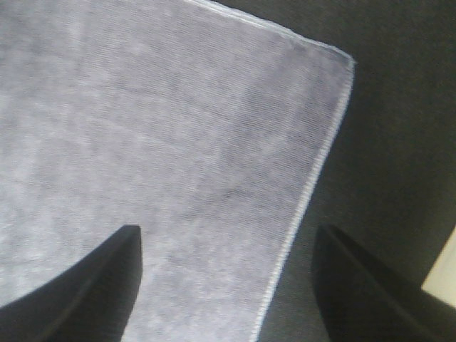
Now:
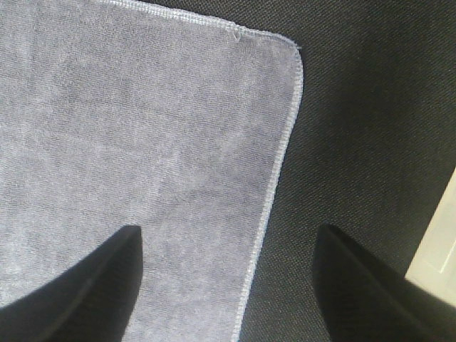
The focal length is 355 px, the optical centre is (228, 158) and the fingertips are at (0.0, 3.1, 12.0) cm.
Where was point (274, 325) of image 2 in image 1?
[293, 328]
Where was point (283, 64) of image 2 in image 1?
[331, 75]
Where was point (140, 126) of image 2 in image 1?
[184, 121]
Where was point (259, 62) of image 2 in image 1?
[309, 71]
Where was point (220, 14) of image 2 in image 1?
[277, 20]
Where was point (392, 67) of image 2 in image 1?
[430, 90]
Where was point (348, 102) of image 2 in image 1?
[386, 118]
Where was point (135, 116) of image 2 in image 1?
[181, 110]
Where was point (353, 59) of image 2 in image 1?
[395, 78]
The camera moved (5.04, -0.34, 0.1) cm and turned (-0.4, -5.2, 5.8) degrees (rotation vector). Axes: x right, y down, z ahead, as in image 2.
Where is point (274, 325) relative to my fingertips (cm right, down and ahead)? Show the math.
Same point in image 1: (293, 328)
Lens distortion: small
Without the rotation = (293, 328) rotated by (0.4, 5.2, -5.8) degrees = (344, 320)
Parallax in x = 344 - 274 = 70 px
Pixels from centre = 344 - 228 = 116 px
Depth = (focal length × move right - pixels from centre × move ahead) / parallax = (355 × 5.04 - 116 × 0.1) / 70 = (1789.2 - 11.6) / 70 = 1777.6 / 70 = 25.4 cm
Right of the camera = (x - centre x) × depth / focal length = (274 - 228) × 25.4 / 355 = 3.3 cm
Down from the camera = (y - centre y) × depth / focal length = (325 - 158) × 25.4 / 355 = 11.9 cm
Offset = (right, down, depth) - fingertips = (3.3, 11.9, 25.4) - (0.0, 3.1, 12.0) = (3.3, 8.8, 13.4) cm
If I closed now, would that point be between the fingertips? no
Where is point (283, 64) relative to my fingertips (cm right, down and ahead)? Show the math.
Same point in image 1: (331, 75)
Lens distortion: small
Without the rotation = (331, 75) rotated by (0.4, 5.2, -5.8) degrees = (358, 58)
Parallax in x = 358 - 283 = 75 px
Pixels from centre = 358 - 228 = 130 px
Depth = (focal length × move right - pixels from centre × move ahead) / parallax = (355 × 5.04 - 130 × 0.1) / 75 = (1789.2 - 13) / 75 = 1776.2 / 75 = 23.7 cm
Right of the camera = (x - centre x) × depth / focal length = (283 - 228) × 23.7 / 355 = 3.7 cm
Down from the camera = (y - centre y) × depth / focal length = (64 - 158) × 23.7 / 355 = -6.3 cm
Offset = (right, down, depth) - fingertips = (3.7, -6.3, 23.7) - (0.0, 3.1, 12.0) = (3.7, -9.4, 11.7) cm
If I closed now, would that point be between the fingertips? no
